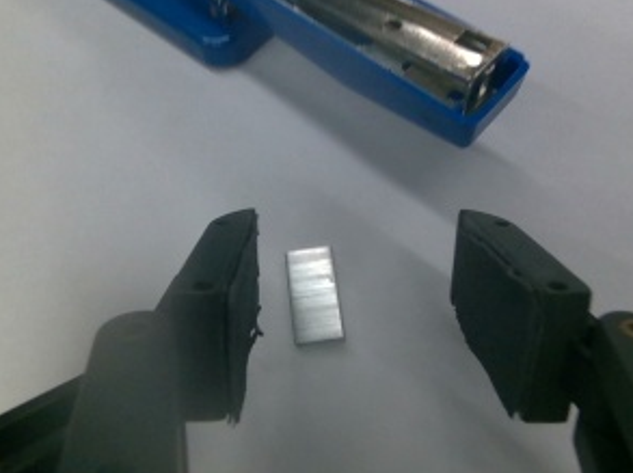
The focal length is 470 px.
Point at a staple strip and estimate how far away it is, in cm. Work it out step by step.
Pixel: (314, 292)
Edge pixels: (307, 250), (320, 342)
Span in the image = √((320 - 307)² + (342 - 250)²) = 93 px
Actual span ≈ 2.4 cm
Depth = focal length × actual span / span in the image = 470 × 2.4 / 93 = 12.1 cm
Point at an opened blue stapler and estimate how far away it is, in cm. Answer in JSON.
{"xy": [366, 31], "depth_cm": 11.5}
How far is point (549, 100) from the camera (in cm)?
14.3
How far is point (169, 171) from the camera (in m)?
0.147
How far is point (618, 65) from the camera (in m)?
0.145
